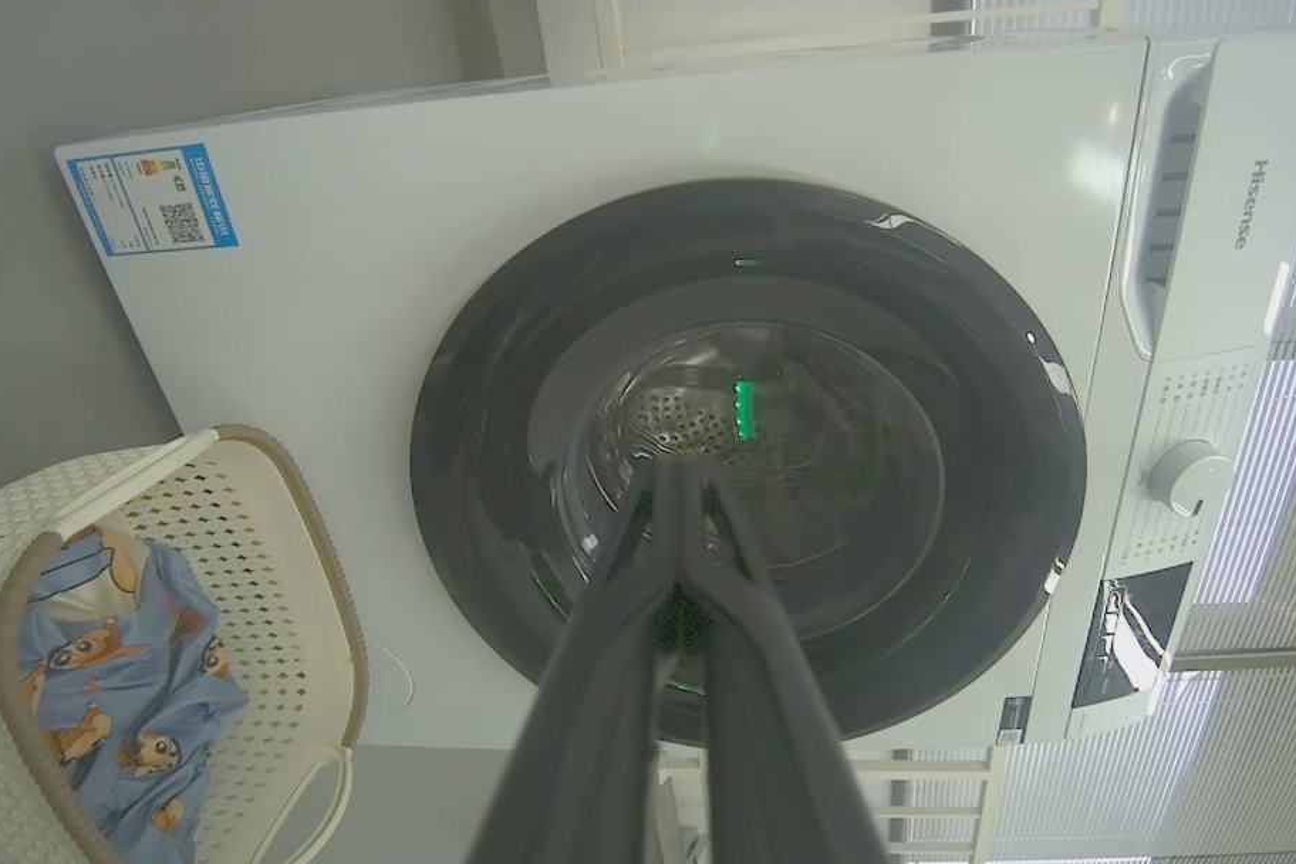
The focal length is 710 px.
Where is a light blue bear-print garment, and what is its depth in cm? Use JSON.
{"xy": [138, 695], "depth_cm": 42.4}
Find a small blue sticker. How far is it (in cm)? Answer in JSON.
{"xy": [151, 195], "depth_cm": 44.3}
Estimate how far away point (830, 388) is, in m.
0.499
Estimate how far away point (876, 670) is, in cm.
54.5
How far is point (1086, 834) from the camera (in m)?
1.760
